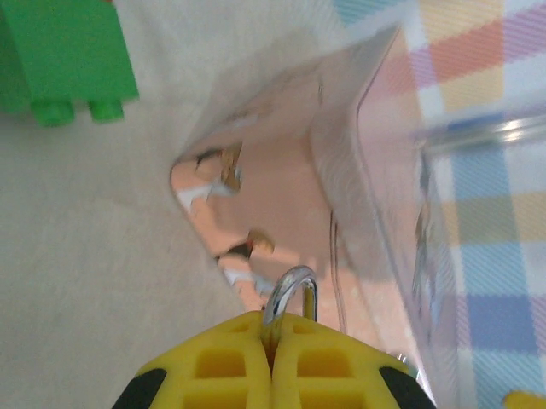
camera proximity the green block at 64,60 vs pixel 261,159: The green block at 64,60
estimated depth of pixel 383,370: 6.2 cm
direct distance the green block at 64,60–pixel 130,29: 6.7 cm
